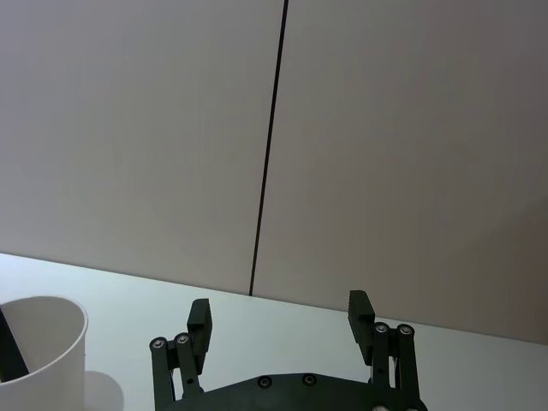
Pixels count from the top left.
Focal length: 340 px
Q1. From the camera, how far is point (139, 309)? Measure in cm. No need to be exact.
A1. 50

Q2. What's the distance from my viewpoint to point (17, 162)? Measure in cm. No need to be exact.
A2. 49

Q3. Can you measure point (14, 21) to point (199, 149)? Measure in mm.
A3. 268

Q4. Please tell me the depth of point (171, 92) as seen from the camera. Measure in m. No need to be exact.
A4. 0.44

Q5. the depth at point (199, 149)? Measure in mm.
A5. 467

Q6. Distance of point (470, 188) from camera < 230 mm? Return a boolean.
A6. False

